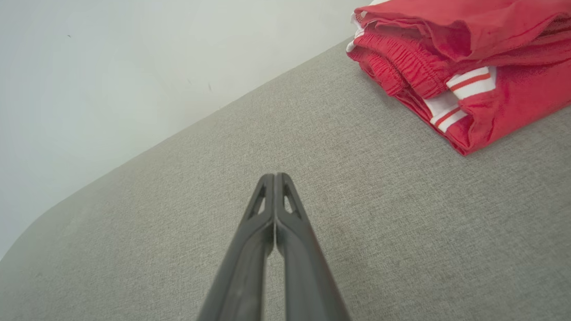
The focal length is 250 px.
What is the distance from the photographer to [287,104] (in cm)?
33.5

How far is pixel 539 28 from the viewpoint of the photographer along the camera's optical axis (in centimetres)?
14.9

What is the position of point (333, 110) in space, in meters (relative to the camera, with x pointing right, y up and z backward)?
(0.052, 0.054, -0.275)

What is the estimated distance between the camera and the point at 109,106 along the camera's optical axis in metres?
0.624

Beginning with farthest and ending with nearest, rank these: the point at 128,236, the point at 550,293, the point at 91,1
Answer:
the point at 91,1 → the point at 128,236 → the point at 550,293

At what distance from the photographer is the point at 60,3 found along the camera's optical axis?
50.0 cm

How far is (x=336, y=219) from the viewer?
0.185 meters

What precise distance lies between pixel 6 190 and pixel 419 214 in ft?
3.480

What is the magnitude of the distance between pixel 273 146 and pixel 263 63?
409mm

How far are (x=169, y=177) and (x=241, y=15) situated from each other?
0.409m

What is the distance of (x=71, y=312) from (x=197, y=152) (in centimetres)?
22.4

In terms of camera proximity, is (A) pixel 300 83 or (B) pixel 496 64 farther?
(A) pixel 300 83

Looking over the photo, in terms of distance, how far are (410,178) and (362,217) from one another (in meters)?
0.045

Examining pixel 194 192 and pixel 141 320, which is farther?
pixel 194 192

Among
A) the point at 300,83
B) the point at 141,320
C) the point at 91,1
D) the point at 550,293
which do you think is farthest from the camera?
the point at 91,1

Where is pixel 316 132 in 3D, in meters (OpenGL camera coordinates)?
(0.032, 0.028, -0.260)

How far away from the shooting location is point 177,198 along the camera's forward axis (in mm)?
290

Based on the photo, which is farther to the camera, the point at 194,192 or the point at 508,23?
the point at 194,192

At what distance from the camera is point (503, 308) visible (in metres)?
0.117

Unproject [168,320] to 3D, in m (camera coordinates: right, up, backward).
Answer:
(-0.093, -0.127, -0.190)

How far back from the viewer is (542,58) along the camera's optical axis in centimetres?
16.7

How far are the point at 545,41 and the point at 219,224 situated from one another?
0.281 meters

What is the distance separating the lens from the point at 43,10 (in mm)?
500
